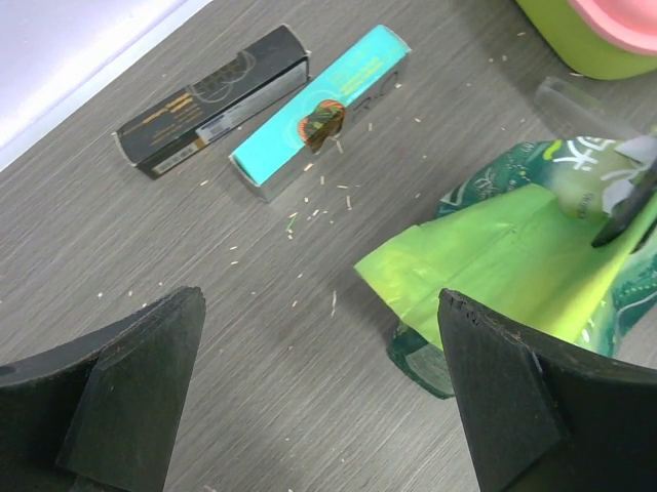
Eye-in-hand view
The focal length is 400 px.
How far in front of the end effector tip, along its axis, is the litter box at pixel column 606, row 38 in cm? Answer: 25.2 cm
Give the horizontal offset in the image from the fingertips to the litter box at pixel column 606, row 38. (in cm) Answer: Right by 22.9 cm
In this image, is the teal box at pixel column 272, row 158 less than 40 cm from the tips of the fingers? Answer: Yes
